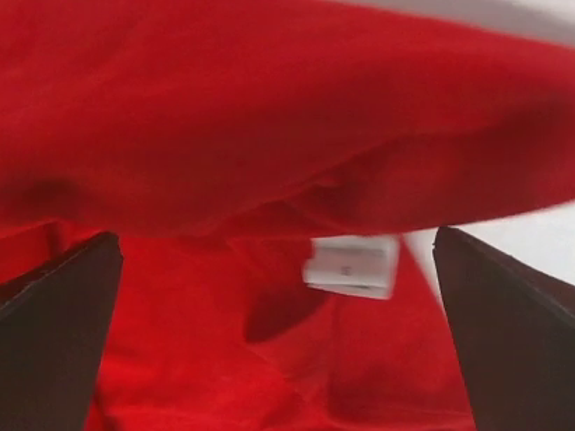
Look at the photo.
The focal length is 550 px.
**Question:** What depth would a depth sensor at the camera report for the cloth at [38, 97]? No need to be exact.
**Answer:** around 6 inches

**Question:** Do I correct left or right to get aligned with the cloth at [38, 97]?
**Answer:** left

